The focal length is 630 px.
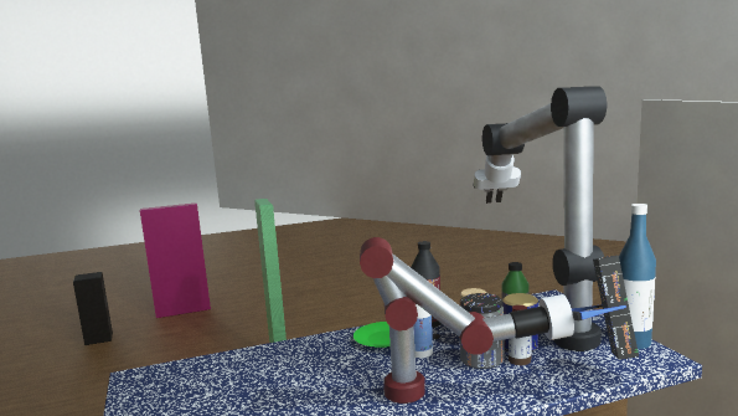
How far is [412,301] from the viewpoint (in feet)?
3.645

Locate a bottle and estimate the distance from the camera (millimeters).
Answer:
(639, 276), 1242 millimeters

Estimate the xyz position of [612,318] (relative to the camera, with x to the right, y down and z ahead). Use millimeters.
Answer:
(432, 196, 1088)

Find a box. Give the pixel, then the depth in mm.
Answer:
[613,299], 1090 mm

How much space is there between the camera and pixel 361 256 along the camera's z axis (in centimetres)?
107.6

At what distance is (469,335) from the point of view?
109.6cm

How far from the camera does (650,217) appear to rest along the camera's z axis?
1.662m

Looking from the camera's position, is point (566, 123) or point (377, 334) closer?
point (566, 123)

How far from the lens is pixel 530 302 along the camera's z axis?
4.200ft

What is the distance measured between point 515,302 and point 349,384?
14.86 inches

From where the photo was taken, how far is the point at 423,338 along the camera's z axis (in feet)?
4.270

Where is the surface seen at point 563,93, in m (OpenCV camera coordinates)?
(0.379, -0.222, 1.217)

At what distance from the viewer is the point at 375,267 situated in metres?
1.080

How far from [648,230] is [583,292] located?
0.524 m

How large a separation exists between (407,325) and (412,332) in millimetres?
30

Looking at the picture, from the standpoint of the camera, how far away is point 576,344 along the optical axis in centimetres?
128.0

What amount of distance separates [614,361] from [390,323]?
1.592 feet
